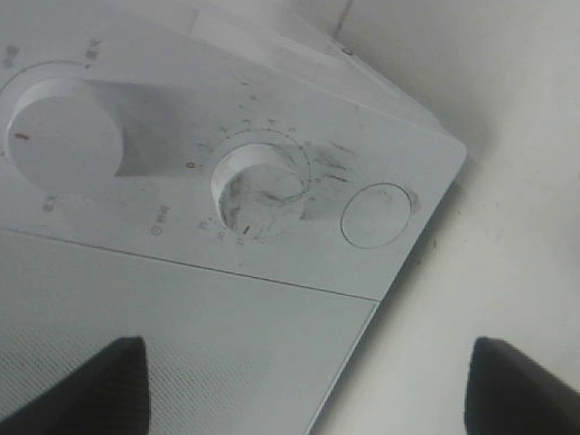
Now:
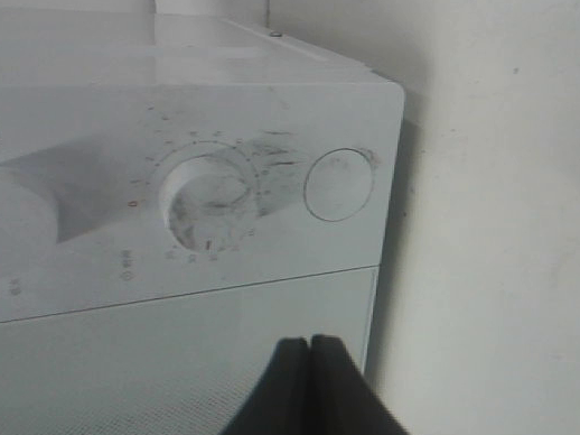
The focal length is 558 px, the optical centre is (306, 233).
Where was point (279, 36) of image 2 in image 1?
[350, 55]
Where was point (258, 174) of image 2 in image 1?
[311, 179]
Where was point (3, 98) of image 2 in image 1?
[118, 23]
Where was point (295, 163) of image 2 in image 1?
[347, 181]
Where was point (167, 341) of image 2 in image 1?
[164, 304]
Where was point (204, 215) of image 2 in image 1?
[254, 200]
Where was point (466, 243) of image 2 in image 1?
[474, 311]
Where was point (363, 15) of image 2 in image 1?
[441, 68]
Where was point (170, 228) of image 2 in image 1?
[220, 201]
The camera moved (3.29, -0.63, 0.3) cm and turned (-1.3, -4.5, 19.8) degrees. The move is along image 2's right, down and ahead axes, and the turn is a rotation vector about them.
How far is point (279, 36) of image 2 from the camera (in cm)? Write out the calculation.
Match in image 1: (350, 55)
Lens distortion: small
With the camera's turn undone = (350, 55) rotated by (1.3, 4.5, -19.8) degrees = (328, 28)
Shift in x = 328 − 279 = 49 px
Pixels from centre = 328 − 306 = 22 px
Depth = (focal length × move right − pixels from centre × move ahead) ÷ shift = (558 × 3.29 − 22 × 0.3) ÷ 49 = (1835.82 − 6.6) ÷ 49 = 1829.22 ÷ 49 = 37.3 cm
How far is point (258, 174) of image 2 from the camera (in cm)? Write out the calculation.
Match in image 1: (311, 179)
Lens distortion: small
With the camera's turn undone = (311, 179) rotated by (1.3, 4.5, -19.8) degrees = (333, 160)
Shift in x = 333 − 258 = 75 px
Pixels from centre = 333 − 306 = 27 px
Depth = (focal length × move right − pixels from centre × move ahead) ÷ shift = (558 × 3.29 − 27 × 0.3) ÷ 75 = (1835.82 − 8.1) ÷ 75 = 1827.72 ÷ 75 = 24.4 cm
